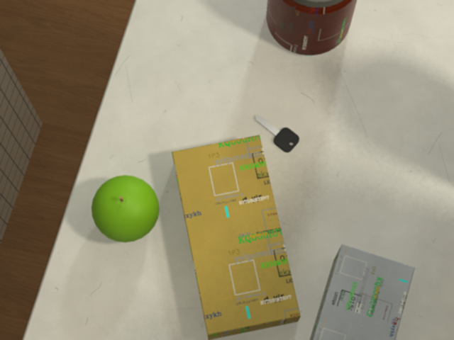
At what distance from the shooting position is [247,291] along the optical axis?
84.4cm

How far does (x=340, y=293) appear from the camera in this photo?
80.7 cm

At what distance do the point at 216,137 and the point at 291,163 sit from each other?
0.079 meters

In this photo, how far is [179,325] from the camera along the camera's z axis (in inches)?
34.31

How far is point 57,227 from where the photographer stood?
181.3cm

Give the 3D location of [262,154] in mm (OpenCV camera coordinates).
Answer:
(33, -14, 883)

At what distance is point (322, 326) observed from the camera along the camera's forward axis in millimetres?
799

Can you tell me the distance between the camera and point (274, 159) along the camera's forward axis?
920 millimetres

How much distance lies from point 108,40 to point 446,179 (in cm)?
115.1

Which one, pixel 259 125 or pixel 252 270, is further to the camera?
pixel 259 125

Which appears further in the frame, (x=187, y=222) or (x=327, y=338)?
(x=187, y=222)

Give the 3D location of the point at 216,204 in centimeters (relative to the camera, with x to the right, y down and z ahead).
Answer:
(-1.0, 3.2, 86.9)

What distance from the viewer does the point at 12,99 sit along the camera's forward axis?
1658mm

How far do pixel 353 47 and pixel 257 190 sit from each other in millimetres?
196

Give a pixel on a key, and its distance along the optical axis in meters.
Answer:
[280, 135], 0.923 meters

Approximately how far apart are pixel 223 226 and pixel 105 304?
136mm

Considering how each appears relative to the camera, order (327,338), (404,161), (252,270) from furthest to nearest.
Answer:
(404,161) > (252,270) > (327,338)

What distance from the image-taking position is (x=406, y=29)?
0.961 m
